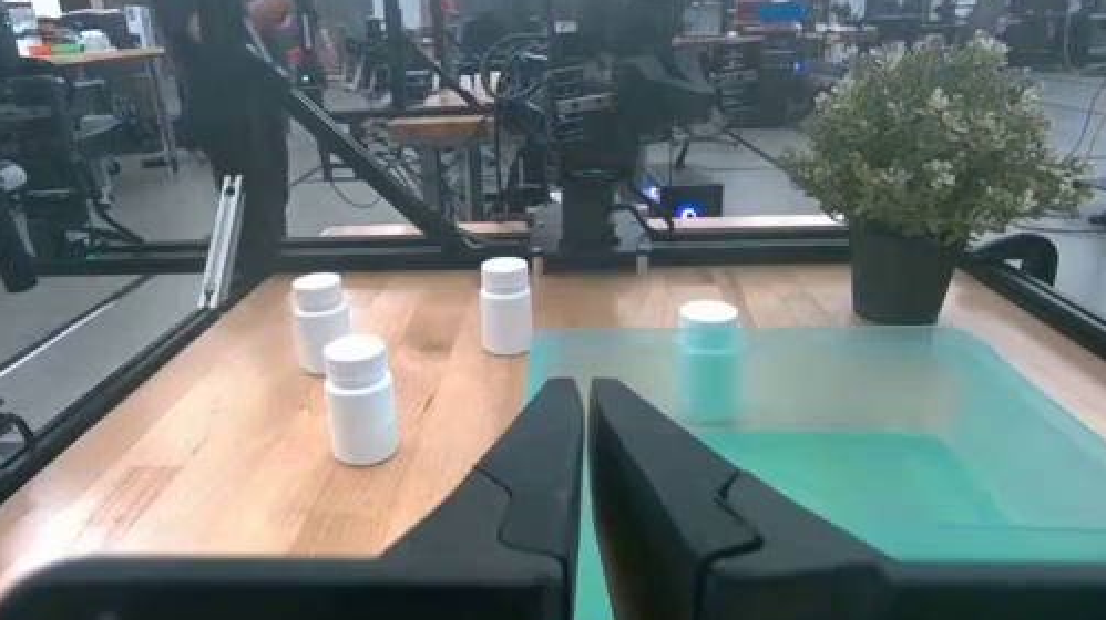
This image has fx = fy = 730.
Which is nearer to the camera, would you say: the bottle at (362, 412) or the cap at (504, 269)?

bottle

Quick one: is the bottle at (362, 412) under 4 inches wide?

yep

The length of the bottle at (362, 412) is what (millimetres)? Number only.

76

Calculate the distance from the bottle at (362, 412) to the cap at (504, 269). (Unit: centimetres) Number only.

17.8

